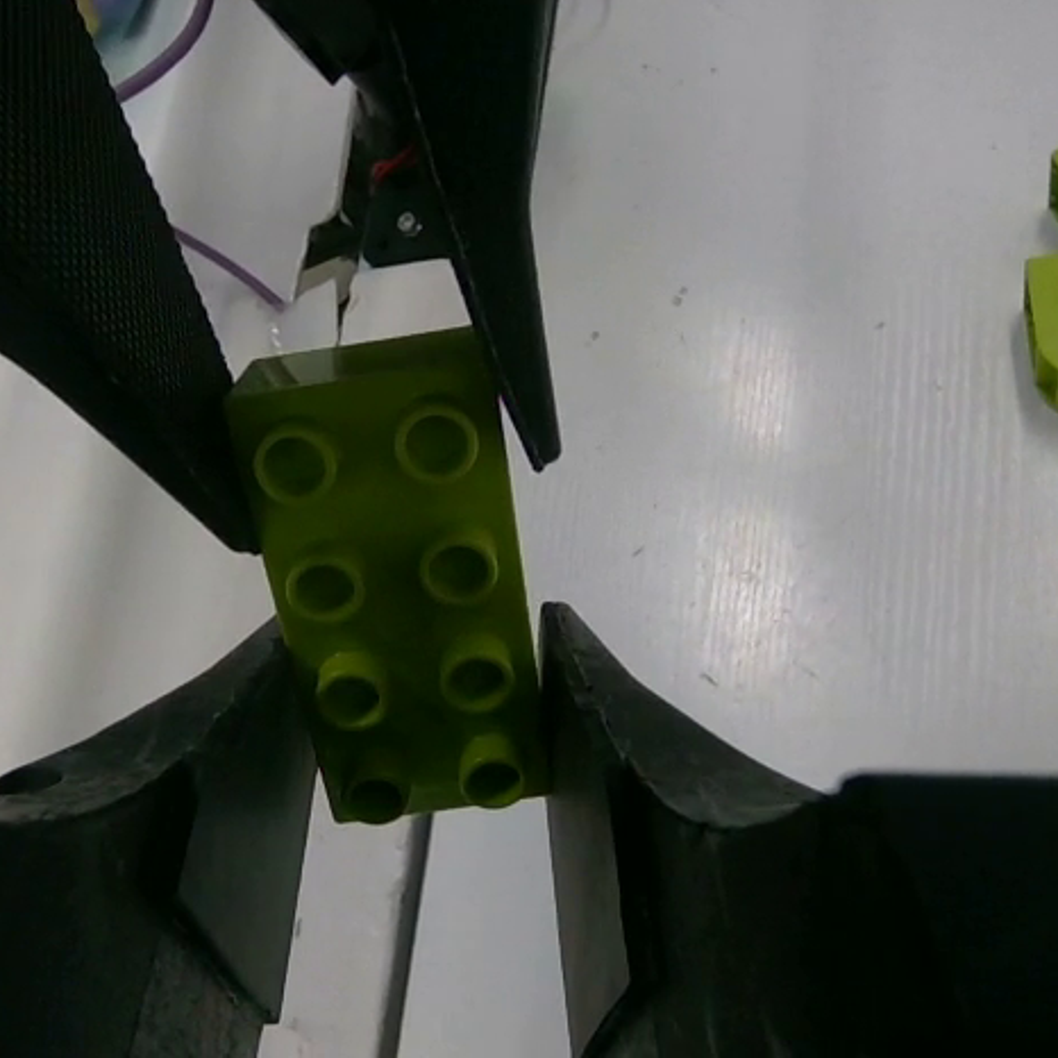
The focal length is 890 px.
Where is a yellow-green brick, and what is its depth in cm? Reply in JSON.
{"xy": [368, 446], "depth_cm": 10.5}
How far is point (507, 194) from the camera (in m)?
0.078
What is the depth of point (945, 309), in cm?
32.6
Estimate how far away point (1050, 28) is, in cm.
33.8
